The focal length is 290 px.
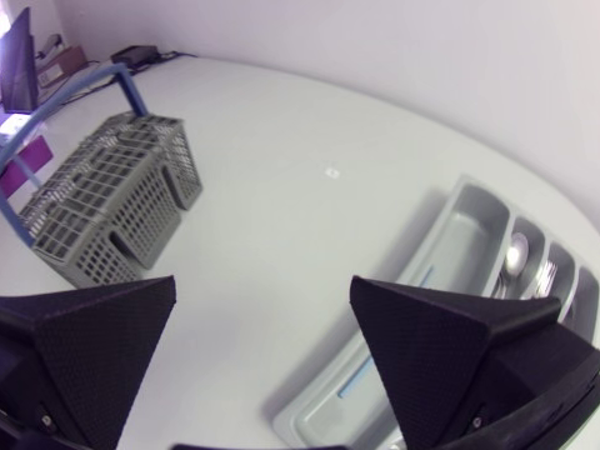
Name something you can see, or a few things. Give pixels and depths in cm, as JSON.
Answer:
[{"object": "basket", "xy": [109, 188], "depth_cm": 23.2}]

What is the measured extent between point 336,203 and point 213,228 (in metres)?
0.164

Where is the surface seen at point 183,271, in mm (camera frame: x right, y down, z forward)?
(-136, 57, 312)

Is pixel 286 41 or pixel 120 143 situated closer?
pixel 120 143

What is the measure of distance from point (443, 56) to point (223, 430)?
0.635 meters

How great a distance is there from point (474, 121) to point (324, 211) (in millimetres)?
379

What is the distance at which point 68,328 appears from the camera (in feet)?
0.131

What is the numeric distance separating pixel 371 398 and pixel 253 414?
11.0 centimetres

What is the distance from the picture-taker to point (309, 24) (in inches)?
20.48

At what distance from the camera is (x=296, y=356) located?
255 mm

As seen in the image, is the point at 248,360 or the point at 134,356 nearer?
the point at 134,356

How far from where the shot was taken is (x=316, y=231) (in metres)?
0.346

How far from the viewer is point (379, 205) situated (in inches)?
14.53

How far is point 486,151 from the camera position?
1.452 ft

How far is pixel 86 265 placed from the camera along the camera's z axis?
0.204 m

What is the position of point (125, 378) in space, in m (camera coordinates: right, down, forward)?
(-0.047, 0.044, 0.060)

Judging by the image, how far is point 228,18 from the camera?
2.013 feet

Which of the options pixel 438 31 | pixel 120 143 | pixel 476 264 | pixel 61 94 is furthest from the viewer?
pixel 438 31
